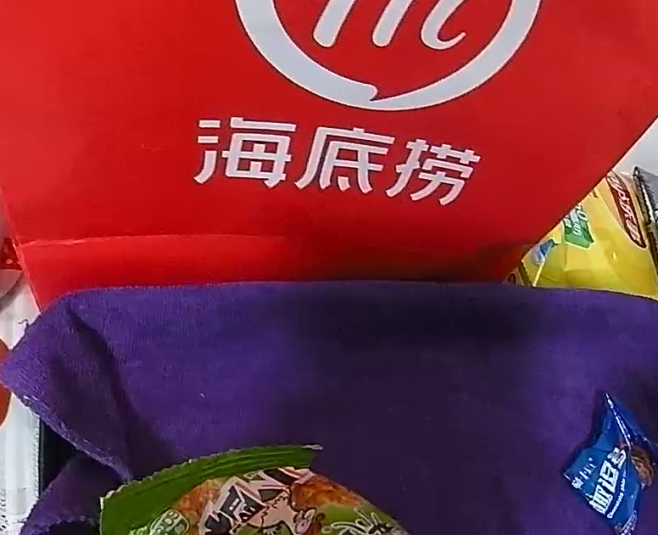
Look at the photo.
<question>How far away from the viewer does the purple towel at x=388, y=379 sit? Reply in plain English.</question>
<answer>I'd estimate 0.218 metres.</answer>
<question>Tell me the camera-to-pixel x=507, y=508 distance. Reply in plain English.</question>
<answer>Close to 0.197 metres.</answer>
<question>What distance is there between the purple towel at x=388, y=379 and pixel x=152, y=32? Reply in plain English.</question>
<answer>0.162 metres or so.</answer>
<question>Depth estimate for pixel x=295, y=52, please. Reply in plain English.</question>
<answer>It's roughly 0.136 metres from the lens.</answer>
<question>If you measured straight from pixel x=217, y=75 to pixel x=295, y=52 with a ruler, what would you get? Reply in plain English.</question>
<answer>Roughly 0.022 metres in a straight line.</answer>
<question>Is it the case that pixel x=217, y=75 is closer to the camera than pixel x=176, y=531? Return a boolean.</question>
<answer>false</answer>
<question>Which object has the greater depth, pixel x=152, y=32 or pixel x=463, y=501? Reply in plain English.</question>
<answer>The farther one is pixel x=463, y=501.</answer>
